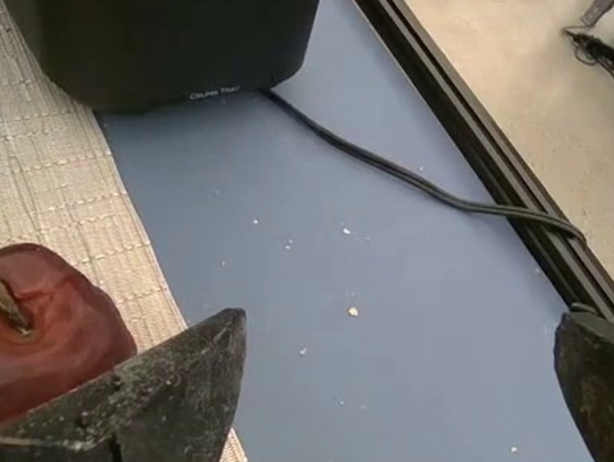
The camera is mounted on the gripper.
How much left-right adjustment before the fingers are lined up with the dark red apple, in millimetres?
=> Left 108 millimetres.
How far ahead of the fingertips, in the direction they point, is the dark red apple, in millimetres?
=> 31 millimetres.
wrist cam says up or down from the gripper's centerline for the dark red apple?
=> Down.
